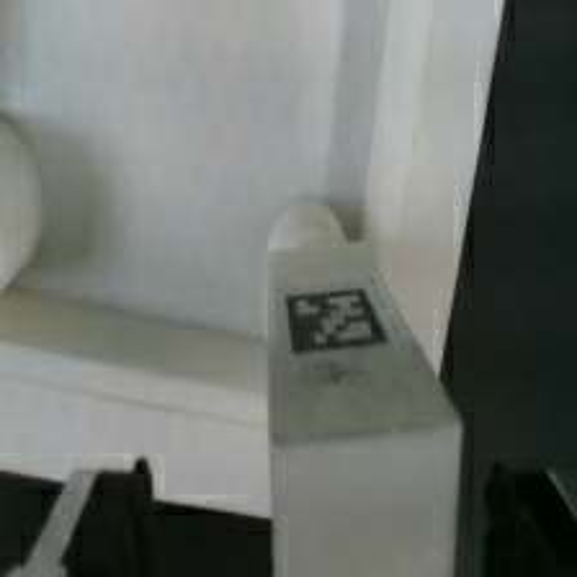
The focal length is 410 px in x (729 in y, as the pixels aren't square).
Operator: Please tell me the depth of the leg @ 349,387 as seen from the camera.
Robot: Somewhere near 7.8 cm.
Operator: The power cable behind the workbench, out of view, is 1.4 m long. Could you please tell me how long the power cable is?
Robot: The power cable is 1.4 m long.
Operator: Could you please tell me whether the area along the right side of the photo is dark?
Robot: Yes, the area along the right side of the photo is dark.
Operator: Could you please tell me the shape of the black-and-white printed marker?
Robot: The printed marker is square.
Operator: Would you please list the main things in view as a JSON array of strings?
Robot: ["white block with a printed marker", "white surface with raised edges", "rounded white object at the left edge", "gripper fingers"]
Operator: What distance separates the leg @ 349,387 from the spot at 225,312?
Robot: Close to 9.2 cm.
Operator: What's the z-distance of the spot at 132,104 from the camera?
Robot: 14.5 cm.
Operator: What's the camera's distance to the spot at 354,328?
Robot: 9.3 cm.
